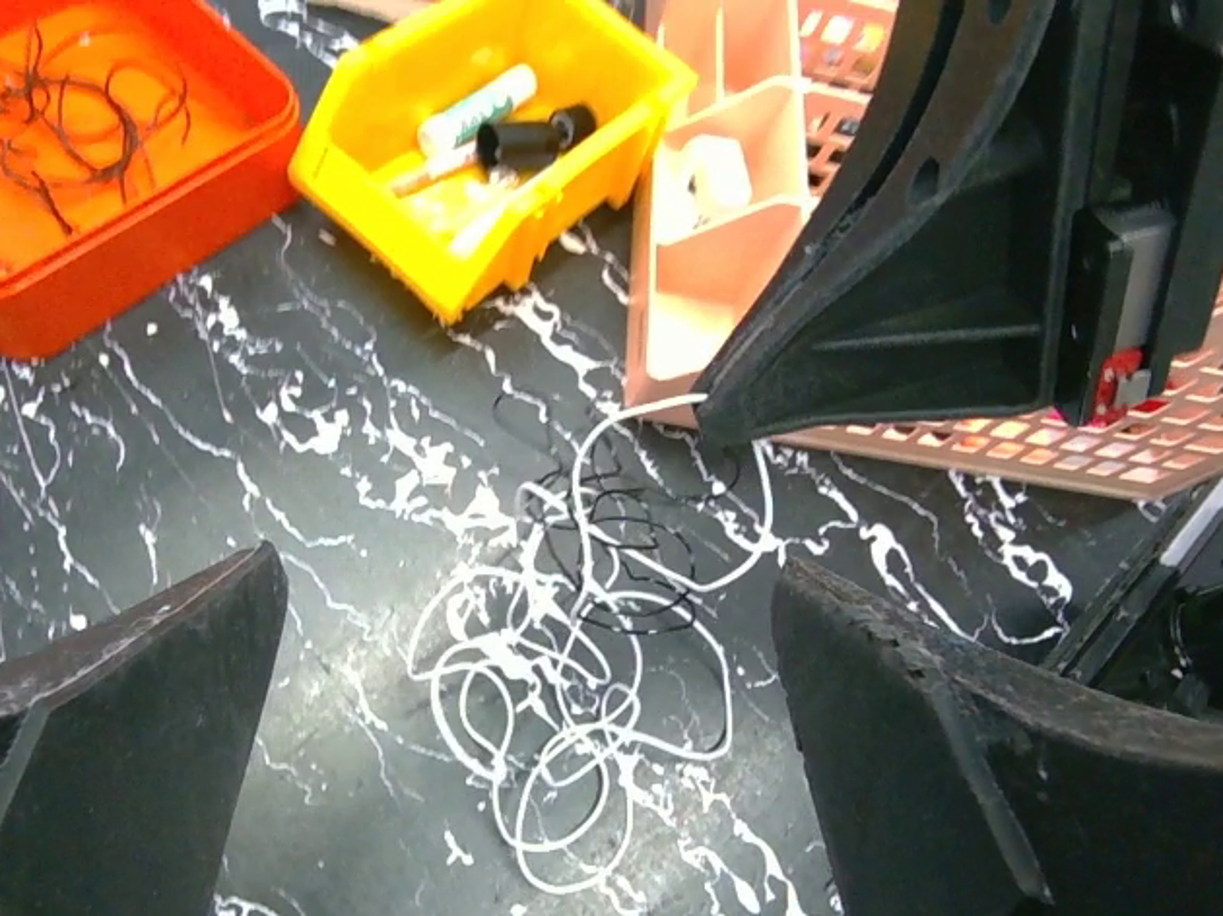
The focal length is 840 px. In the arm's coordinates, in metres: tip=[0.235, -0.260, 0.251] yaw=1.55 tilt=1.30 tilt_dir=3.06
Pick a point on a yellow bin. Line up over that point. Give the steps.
Yellow bin: pixel (414, 68)
Where the gripper would land: (418, 735)
Error right in the image: about -0.025 m
Error up in the image: about 0.326 m
Image right, in the arm's axes = (cos(yaw), sin(yaw)) = (cos(1.55), sin(1.55)) = (0.021, 1.000)
Image up, in the arm's axes = (-sin(yaw), cos(yaw)) = (-1.000, 0.021)
Move = error right * image right + error up * image up = -0.025 * (0.021, 1.000) + 0.326 * (-1.000, 0.021) = (-0.327, -0.018) m
New position = tip + move = (0.235, -0.260) + (-0.327, -0.018) = (-0.092, -0.278) m
Length of the move = sqrt((-0.327)^2 + (-0.018)^2) = 0.327 m
Already lined up (within 0.02 m)? 0.327 >= 0.02, so no
